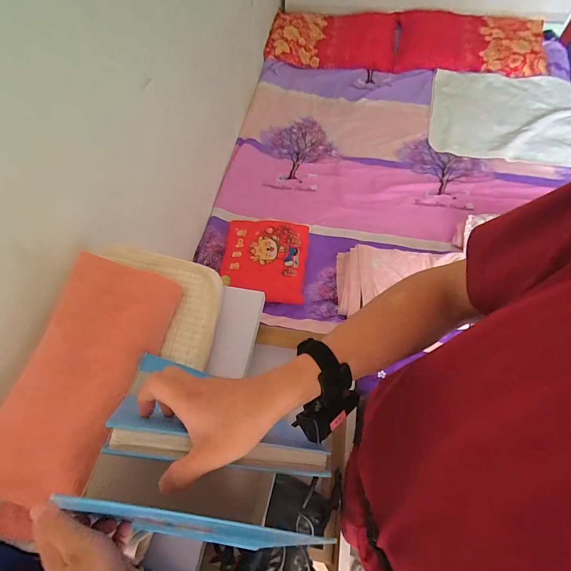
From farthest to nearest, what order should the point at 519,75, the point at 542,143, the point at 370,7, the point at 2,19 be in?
the point at 370,7
the point at 519,75
the point at 542,143
the point at 2,19

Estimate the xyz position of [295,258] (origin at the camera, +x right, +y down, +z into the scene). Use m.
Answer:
(0.032, -0.091, 1.161)

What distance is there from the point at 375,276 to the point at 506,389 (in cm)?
91.8

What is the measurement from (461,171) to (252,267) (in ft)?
3.230

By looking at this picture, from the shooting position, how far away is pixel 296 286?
1.133 metres

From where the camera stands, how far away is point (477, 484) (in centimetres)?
23.6

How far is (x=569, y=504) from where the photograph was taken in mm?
179

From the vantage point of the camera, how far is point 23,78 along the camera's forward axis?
1.259 meters

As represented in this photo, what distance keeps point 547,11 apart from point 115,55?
203.3 centimetres

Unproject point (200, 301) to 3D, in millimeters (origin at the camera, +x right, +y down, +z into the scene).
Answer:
(-148, 29, 569)

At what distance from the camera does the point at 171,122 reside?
1408 mm

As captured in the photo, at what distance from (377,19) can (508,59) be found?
695mm

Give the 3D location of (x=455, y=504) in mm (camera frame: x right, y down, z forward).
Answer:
(125, 163, 252)

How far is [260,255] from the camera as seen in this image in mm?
1147

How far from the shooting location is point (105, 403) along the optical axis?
46.1cm

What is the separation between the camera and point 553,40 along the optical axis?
5.719 ft

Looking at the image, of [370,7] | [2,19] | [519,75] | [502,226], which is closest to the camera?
[502,226]

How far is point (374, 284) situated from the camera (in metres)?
1.116

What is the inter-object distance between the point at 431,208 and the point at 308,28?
4.216 feet

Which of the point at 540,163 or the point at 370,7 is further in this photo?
the point at 370,7

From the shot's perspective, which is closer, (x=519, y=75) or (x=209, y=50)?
(x=209, y=50)

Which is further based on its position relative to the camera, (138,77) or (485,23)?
(485,23)

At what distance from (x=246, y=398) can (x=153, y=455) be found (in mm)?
97
